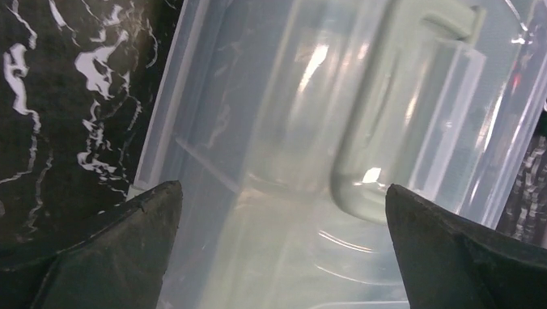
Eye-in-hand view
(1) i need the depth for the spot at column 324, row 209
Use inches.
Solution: Depth: 6.3 inches.
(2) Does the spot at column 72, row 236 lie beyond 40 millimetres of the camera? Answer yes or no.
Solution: yes
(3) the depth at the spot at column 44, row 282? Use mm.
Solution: It's 68 millimetres away.
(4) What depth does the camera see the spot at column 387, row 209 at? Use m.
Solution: Estimated at 0.145 metres.
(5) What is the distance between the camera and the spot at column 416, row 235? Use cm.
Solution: Somewhere near 11.3 centimetres.
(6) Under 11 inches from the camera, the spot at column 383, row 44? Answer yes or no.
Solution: yes
